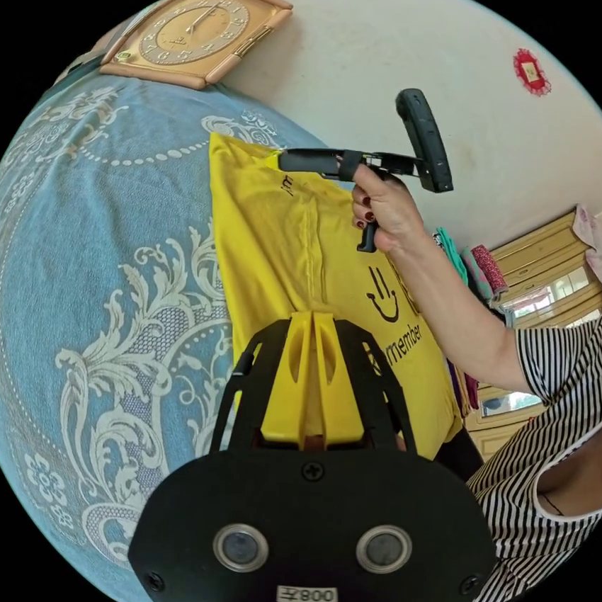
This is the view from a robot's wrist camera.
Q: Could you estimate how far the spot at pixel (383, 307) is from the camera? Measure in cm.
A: I'd estimate 48.5 centimeters.
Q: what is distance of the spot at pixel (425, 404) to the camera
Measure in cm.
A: Its depth is about 46.3 centimeters.
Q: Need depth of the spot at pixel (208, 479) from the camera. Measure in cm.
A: Close to 3.9 centimeters.
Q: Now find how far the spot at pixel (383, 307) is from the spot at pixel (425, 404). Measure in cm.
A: Close to 32.6 centimeters.
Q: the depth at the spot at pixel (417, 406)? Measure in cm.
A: I'd estimate 42.5 centimeters.
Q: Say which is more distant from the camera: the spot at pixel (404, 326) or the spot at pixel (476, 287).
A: The spot at pixel (476, 287).
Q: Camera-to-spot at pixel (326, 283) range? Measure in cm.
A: The depth is 35.9 centimeters.
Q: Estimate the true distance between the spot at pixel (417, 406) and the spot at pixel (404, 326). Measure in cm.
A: Approximately 23.5 centimeters.
